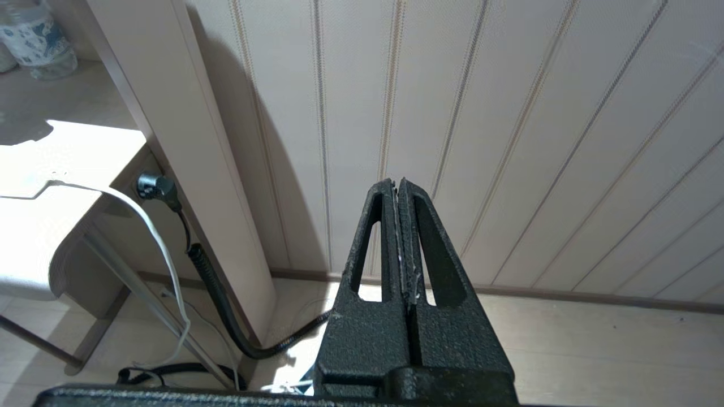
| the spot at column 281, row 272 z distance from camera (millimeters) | 1154 |
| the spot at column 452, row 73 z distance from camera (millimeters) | 576 |
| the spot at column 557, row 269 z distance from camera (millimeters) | 974 |
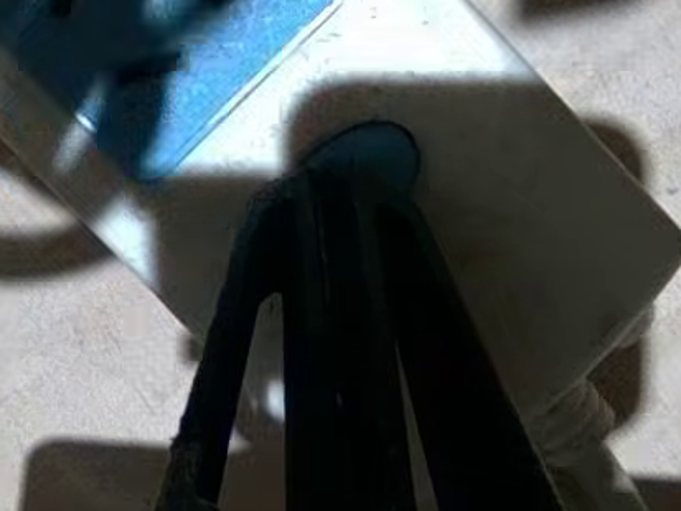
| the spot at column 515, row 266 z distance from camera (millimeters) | 114 |
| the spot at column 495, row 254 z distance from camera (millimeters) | 113 |
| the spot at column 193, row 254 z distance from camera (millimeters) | 113 |
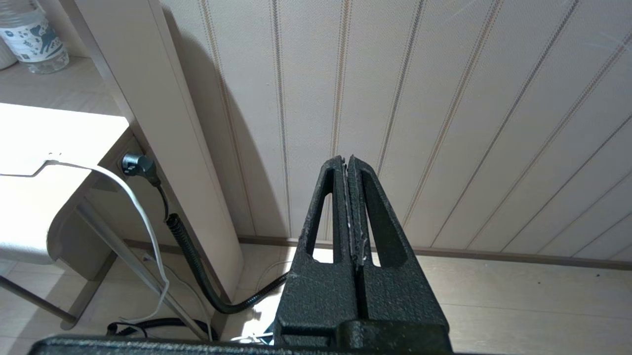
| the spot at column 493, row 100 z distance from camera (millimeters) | 617 |
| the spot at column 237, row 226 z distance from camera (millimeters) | 1099 |
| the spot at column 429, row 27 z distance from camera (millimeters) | 524 |
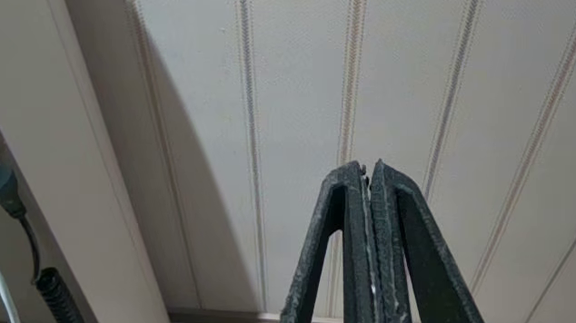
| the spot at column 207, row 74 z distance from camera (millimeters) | 710 |
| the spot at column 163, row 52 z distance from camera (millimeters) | 693 |
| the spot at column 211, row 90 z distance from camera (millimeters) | 728 |
